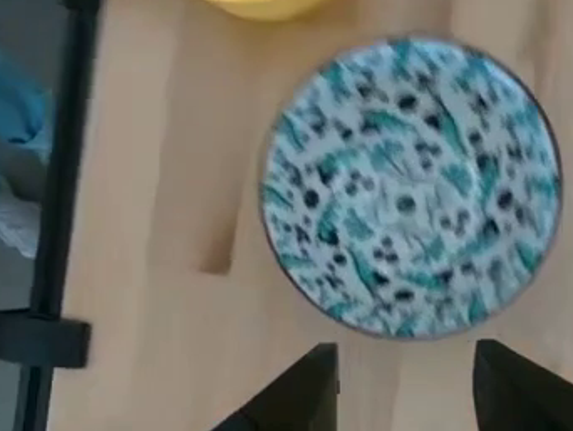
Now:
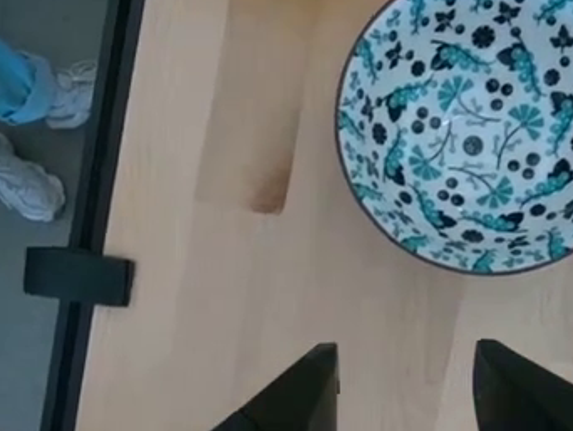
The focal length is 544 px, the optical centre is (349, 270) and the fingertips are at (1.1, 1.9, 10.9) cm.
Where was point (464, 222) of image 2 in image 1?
[398, 281]
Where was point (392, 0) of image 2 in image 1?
[310, 80]
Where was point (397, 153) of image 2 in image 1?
[332, 216]
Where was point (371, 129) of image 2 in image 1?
[301, 197]
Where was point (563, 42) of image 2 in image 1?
[481, 109]
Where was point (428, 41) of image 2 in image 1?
[354, 110]
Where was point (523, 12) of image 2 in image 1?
[440, 82]
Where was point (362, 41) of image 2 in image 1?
[284, 119]
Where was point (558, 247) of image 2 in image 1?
[478, 311]
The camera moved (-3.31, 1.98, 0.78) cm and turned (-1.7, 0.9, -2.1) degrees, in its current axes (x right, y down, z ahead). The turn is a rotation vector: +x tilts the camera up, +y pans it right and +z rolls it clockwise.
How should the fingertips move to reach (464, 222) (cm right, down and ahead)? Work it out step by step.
In image 1: (398, 281)
Lens distortion: small
Without the rotation = (398, 281) rotated by (1.7, -0.9, 2.1) degrees = (389, 266)
Disparity in x = 389 - 464 = -75 px
Pixels from centre = 389 - 349 = 40 px
Depth = (focal length * move right - pixels from centre * move ahead) / disparity = (544 * (-3.31) - 40 * 0.78) / (-75) = (-1800.64 - 31.2) / (-75) = -1831.84 / (-75) = 24.4 cm
Right of the camera = (x - centre x) * depth / focal length = (464 - 349) * 24.4 / 544 = 5.2 cm
Down from the camera = (y - centre y) * depth / focal length = (222 - 270) * 24.4 / 544 = -2.2 cm
From the fingertips = (right, down, depth) - fingertips = (5.2, -2.2, 24.4) - (1.1, 1.9, 10.9) = (4.1, -4.1, 13.5) cm
Between the fingers? no
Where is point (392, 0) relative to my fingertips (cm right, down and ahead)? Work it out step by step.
In image 1: (310, 80)
Lens distortion: small
Without the rotation = (310, 80) rotated by (1.7, -0.9, 2.1) degrees = (308, 60)
Disparity in x = 308 - 392 = -84 px
Pixels from centre = 308 - 349 = -41 px
Depth = (focal length * move right - pixels from centre * move ahead) / disparity = (544 * (-3.31) - (-41) * 0.78) / (-84) = (-1800.64 - (-31.98)) / (-84) = -1768.66 / (-84) = 21.1 cm
Right of the camera = (x - centre x) * depth / focal length = (392 - 349) * 21.1 / 544 = 1.7 cm
Down from the camera = (y - centre y) * depth / focal length = (0 - 270) * 21.1 / 544 = -10.5 cm
From the fingertips = (right, down, depth) - fingertips = (1.7, -10.5, 21.1) - (1.1, 1.9, 10.9) = (0.6, -12.4, 10.2) cm
Between the fingers? no
